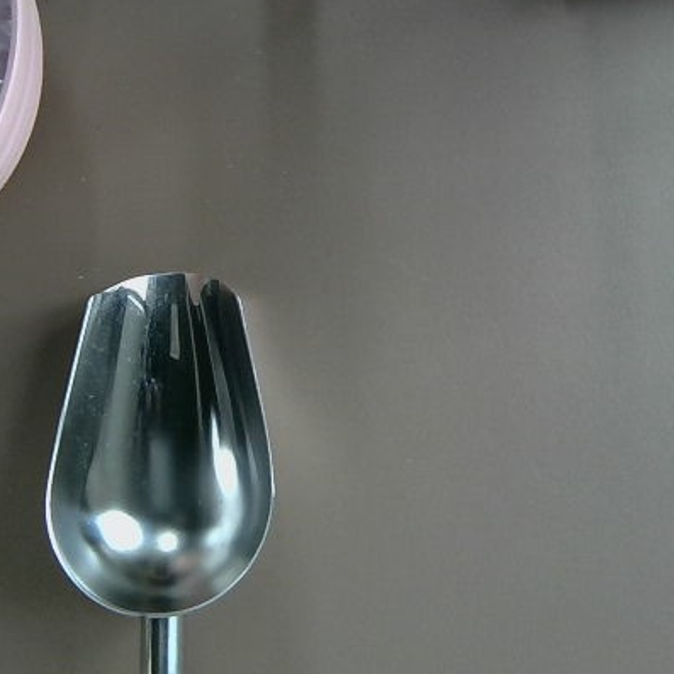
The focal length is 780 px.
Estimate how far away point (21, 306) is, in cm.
38.3
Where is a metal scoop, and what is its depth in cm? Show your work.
Pixel: (160, 479)
Edge pixels: (137, 616), (199, 277)
Apparent span = √((199 − 137)² + (616 − 277)²) = 345 px
True span ≈ 14.9 cm
Distance from the camera = focal length × true span ÷ apparent span = 780 × 14.9 ÷ 345 = 33.7 cm
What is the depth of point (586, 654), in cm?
35.6
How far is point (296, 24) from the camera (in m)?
0.378
